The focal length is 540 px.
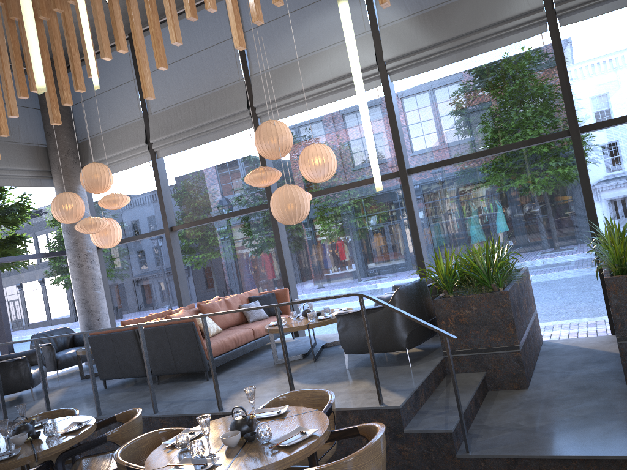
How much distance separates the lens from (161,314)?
698 cm

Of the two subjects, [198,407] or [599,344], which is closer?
[198,407]

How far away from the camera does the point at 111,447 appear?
210 inches

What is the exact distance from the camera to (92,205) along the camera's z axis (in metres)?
9.95

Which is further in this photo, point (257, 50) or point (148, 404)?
point (257, 50)

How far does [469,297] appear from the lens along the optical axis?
5045mm

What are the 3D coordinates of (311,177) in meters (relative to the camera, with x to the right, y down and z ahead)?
(-0.03, -0.70, 6.53)

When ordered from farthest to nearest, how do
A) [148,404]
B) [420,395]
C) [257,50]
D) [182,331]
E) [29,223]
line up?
[29,223]
[257,50]
[182,331]
[148,404]
[420,395]

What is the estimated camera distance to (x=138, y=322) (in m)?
6.76

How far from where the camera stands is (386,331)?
504 centimetres

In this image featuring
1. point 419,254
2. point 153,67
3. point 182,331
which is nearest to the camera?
point 182,331

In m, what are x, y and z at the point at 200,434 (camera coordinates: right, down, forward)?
(-0.72, 1.27, 3.45)

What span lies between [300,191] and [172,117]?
11.7 ft

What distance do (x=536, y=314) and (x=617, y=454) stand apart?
312 centimetres

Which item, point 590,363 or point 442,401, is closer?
point 442,401

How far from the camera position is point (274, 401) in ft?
13.2

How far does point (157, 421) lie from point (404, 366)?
235 cm

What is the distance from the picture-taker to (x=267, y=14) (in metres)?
7.92

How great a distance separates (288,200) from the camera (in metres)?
6.20

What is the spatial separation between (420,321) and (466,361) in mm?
1516

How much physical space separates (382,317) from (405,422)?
124cm

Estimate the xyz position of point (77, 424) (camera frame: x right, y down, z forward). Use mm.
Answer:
(-1856, 1490, 4269)

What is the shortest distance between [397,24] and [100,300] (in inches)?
260
